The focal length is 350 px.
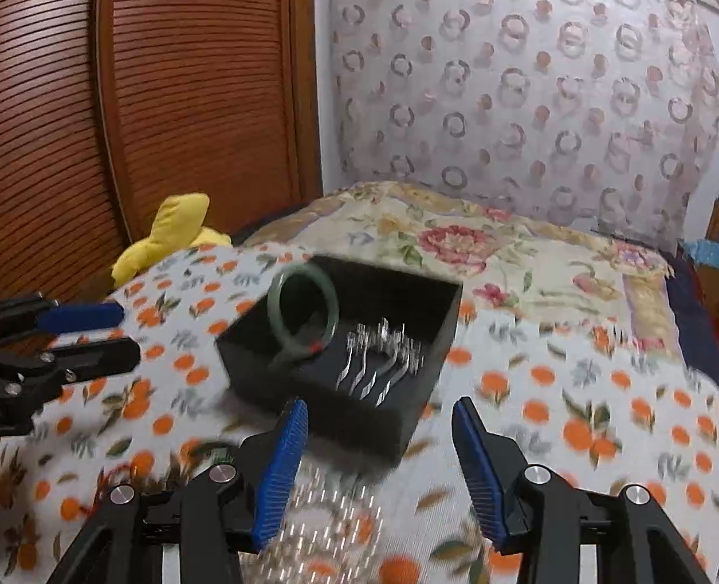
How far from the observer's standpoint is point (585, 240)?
1.081 meters

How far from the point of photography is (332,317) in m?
0.293

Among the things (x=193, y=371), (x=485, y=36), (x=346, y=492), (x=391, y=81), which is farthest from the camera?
(x=391, y=81)

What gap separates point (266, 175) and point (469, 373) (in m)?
1.138

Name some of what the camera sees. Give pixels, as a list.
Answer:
- green bangle (302, 314)

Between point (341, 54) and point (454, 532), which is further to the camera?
point (341, 54)

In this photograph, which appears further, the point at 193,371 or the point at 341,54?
the point at 341,54

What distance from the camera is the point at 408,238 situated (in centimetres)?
110.2

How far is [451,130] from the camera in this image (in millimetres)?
1841

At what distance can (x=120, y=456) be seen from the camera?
19.2cm

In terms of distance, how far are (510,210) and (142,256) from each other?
1.910 meters

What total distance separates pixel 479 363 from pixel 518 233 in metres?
1.011

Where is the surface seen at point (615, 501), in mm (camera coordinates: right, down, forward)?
(62, 50, 57)

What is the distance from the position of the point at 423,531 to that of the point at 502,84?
203.1 cm

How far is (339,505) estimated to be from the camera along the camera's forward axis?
17.1cm

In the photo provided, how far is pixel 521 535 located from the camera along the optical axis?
0.055 meters

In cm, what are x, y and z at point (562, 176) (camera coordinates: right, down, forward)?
(110.7, -66.7, 165.0)

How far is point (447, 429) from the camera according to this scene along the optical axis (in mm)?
211
